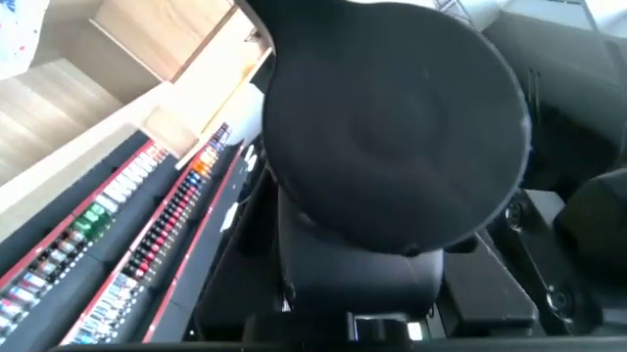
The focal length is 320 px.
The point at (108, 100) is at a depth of 923 millimetres.
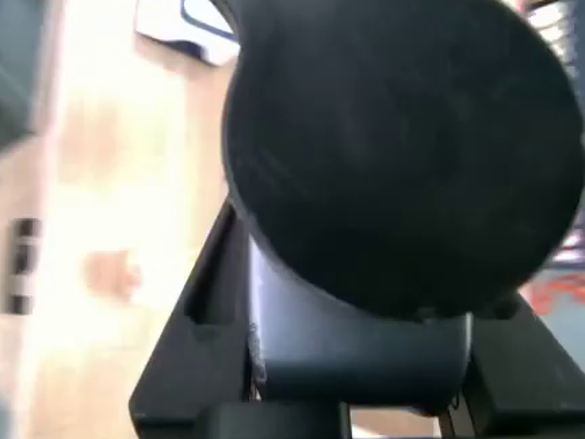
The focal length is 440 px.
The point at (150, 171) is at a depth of 500 millimetres.
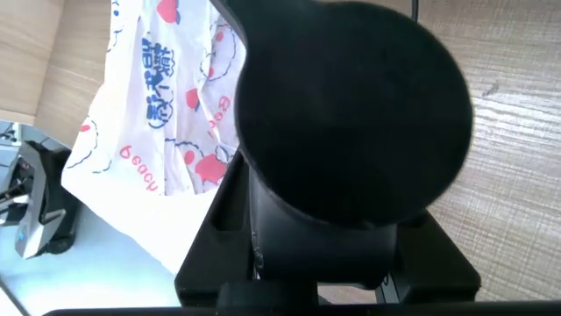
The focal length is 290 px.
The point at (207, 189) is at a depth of 338 millimetres.
